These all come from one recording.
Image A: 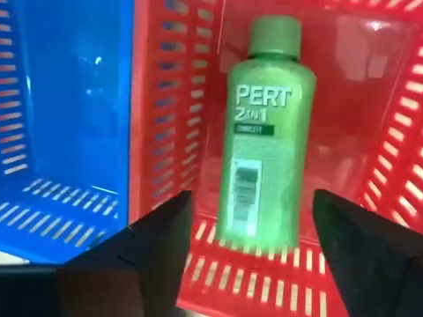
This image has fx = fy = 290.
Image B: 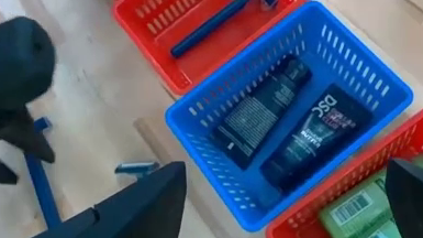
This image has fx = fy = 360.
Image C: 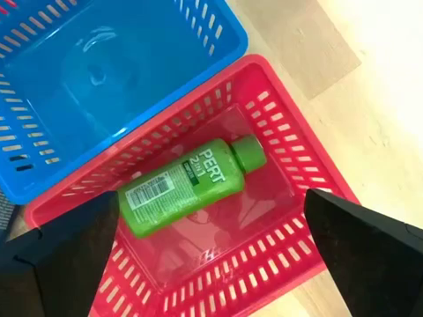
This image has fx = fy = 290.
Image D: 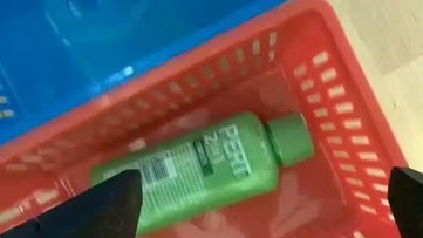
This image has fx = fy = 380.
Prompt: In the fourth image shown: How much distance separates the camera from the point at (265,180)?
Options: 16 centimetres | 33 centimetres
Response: 16 centimetres

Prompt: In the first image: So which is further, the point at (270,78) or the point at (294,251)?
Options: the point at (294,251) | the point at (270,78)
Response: the point at (294,251)

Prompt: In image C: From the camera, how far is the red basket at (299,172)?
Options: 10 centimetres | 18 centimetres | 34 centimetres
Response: 18 centimetres

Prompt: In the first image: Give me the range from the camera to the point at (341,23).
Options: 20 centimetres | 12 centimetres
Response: 12 centimetres

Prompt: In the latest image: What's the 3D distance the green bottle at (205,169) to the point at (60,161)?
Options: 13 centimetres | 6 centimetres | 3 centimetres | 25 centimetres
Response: 6 centimetres

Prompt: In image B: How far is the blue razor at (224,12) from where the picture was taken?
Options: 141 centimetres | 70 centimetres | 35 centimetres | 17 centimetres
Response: 35 centimetres

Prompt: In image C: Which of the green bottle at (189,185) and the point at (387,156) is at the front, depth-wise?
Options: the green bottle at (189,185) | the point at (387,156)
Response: the green bottle at (189,185)

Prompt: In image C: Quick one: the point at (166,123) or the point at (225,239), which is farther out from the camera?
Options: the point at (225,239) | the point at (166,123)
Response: the point at (225,239)

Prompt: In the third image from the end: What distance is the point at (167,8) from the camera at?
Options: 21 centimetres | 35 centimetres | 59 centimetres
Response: 35 centimetres

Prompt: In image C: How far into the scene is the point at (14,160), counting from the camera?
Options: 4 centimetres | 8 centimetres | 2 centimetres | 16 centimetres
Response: 16 centimetres

